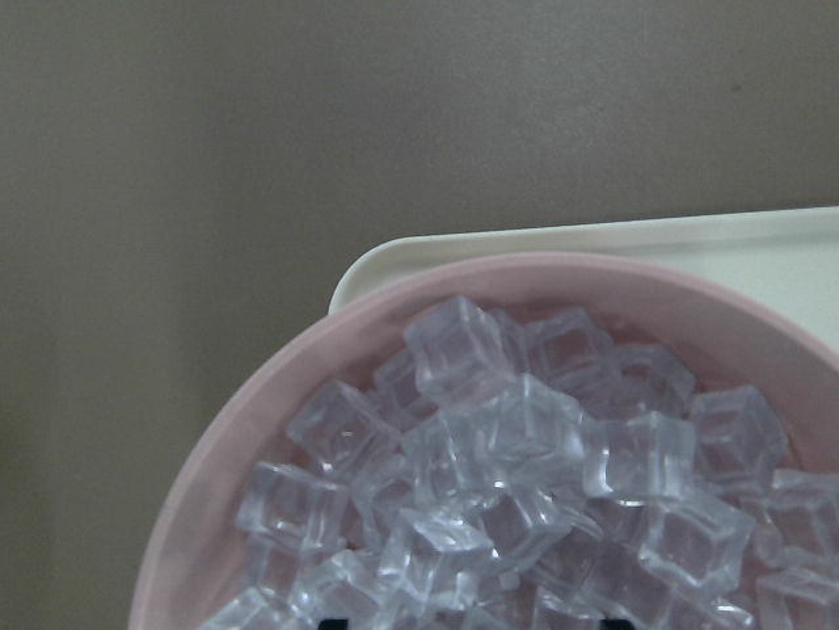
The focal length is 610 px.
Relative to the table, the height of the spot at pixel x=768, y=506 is 3 inches.
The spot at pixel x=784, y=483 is 3 inches above the table.
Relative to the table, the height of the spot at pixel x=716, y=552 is 3 inches.
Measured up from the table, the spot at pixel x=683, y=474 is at 3 inches.
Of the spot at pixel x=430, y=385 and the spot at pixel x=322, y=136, the spot at pixel x=430, y=385 is higher.
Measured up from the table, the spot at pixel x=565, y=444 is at 3 inches.
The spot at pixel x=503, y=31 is 0 inches above the table.
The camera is 10 inches above the table.
